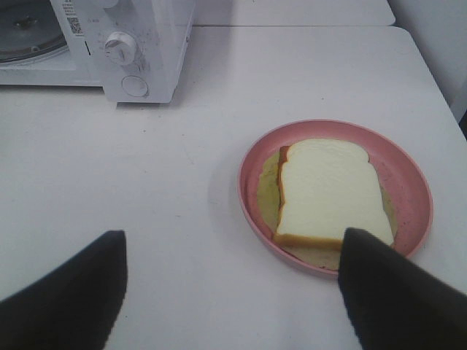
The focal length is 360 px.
Query: If you swept your gaze across the photo from one side edge to the other, which edge, right or left, should you start from to reach the pink plate at pixel (401, 178) as early as possible?
(A) right
(B) left
Result: A
Query: Turning the picture 90 degrees clockwise into portrait, which half would hold the pink plate at pixel (401, 178), the bottom or top?
(A) bottom
(B) top
Result: A
Query: To move the button at pixel (135, 87) toward the middle of the image, do I slide it right or left?
(A) left
(B) right
Result: B
Query: Should a planner that only sees the right half of the picture be able to grasp the button at pixel (135, 87)?
(A) no
(B) yes
Result: A
